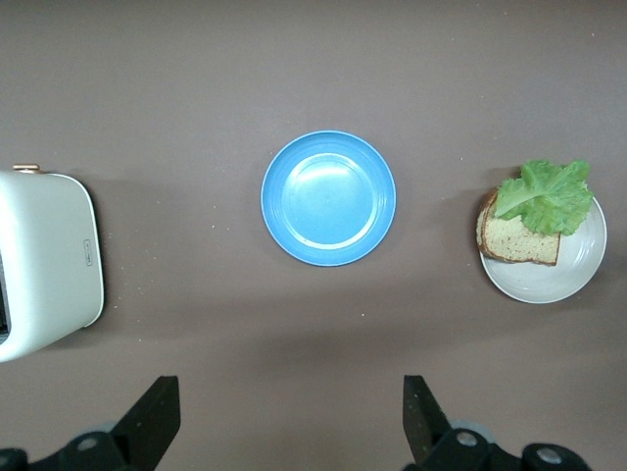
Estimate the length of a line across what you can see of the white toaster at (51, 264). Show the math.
Actual size ≈ 22.2 cm
Edges: (51, 174), (51, 342)
Apparent size = 342 - 174 = 168 px
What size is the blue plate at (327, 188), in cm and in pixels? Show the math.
Actual size ≈ 20.0 cm
Edges: (328, 130), (328, 265)
Apparent size = 265 - 130 = 135 px
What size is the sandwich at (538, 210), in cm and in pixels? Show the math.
Actual size ≈ 15.1 cm
Edges: (480, 206), (586, 214)
Apparent size = sqrt((586 - 480)^2 + (214 - 206)^2) = 106 px
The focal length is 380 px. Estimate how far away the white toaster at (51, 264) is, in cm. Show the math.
Distance from the camera = focal length * actual size / apparent size = 380 * 22.2 / 168 = 50.2 cm
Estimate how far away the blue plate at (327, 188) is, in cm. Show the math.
Distance from the camera = focal length * actual size / apparent size = 380 * 20.0 / 135 = 56.3 cm
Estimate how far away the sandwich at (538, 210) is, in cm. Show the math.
Distance from the camera = focal length * actual size / apparent size = 380 * 15.1 / 106 = 54.1 cm
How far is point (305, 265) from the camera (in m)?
0.592
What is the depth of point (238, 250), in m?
0.587
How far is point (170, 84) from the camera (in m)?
0.561
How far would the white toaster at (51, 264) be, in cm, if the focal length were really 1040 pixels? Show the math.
Distance from the camera = focal length * actual size / apparent size = 1040 * 22.2 / 168 = 137.4 cm
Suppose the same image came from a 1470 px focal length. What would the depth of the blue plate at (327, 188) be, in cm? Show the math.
Distance from the camera = focal length * actual size / apparent size = 1470 * 20.0 / 135 = 217.8 cm
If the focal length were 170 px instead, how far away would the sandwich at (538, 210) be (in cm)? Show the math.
Distance from the camera = focal length * actual size / apparent size = 170 * 15.1 / 106 = 24.2 cm
